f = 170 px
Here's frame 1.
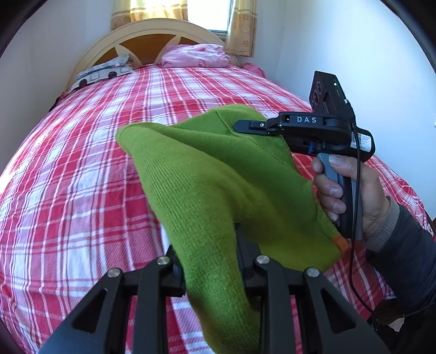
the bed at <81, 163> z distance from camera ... 26.8 cm
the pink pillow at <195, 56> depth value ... 102.3 cm
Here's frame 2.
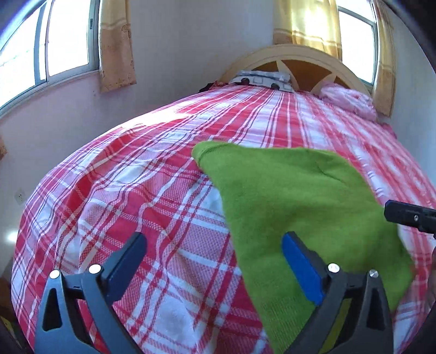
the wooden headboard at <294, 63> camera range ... 118.3 cm
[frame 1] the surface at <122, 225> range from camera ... 19.2 cm
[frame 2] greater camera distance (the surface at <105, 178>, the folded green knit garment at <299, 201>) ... The surface at <105, 178>
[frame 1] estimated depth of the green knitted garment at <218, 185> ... 11.6 cm
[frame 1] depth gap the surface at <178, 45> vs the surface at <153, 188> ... 101.8 cm
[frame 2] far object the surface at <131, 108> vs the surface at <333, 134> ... The surface at <131, 108>
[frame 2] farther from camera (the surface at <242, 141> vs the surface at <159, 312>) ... The surface at <242, 141>
